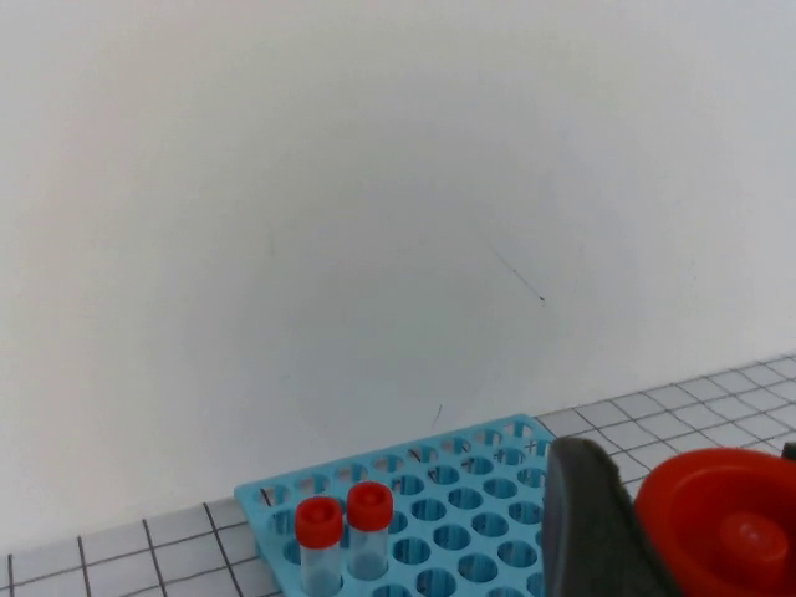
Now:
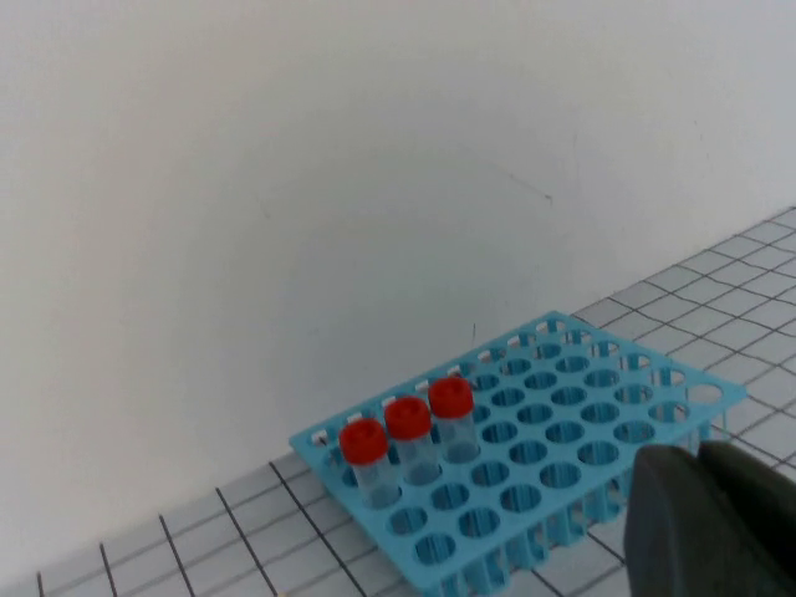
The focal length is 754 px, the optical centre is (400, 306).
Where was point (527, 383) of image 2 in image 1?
[487, 487]
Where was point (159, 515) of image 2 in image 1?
[78, 536]
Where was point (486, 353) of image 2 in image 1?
[450, 443]
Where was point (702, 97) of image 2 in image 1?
[703, 241]
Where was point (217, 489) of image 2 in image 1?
[143, 520]
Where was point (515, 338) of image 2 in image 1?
[481, 434]
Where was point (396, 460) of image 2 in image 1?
[345, 545]
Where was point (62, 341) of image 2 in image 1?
[28, 341]
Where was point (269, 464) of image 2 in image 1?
[203, 505]
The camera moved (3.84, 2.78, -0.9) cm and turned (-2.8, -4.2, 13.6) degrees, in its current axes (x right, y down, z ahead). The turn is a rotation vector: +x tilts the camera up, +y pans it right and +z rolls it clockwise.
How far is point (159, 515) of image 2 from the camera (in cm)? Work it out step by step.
Match in image 1: (78, 536)
Lens distortion: small
With the camera's turn undone = (78, 536) rotated by (2.8, 4.2, -13.6) degrees = (201, 551)
Parallax in x = 201 - 159 = 42 px
Pixels from centre = 201 - 400 = -199 px
Depth = (focal length * move right - pixels from centre * move ahead) / parallax = (754 * 3.84 - (-199) * (-0.9)) / 42 = (2895.36 - 179.1) / 42 = 2716.26 / 42 = 64.7 cm
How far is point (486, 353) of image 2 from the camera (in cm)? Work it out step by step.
Match in image 1: (450, 443)
Lens distortion: small
With the camera's turn undone = (450, 443) rotated by (2.8, 4.2, -13.6) degrees = (531, 385)
Parallax in x = 531 - 486 = 45 px
Pixels from centre = 531 - 400 = 131 px
Depth = (focal length * move right - pixels from centre * move ahead) / parallax = (754 * 3.84 - 131 * (-0.9)) / 45 = (2895.36 - (-117.9)) / 45 = 3013.26 / 45 = 67.0 cm
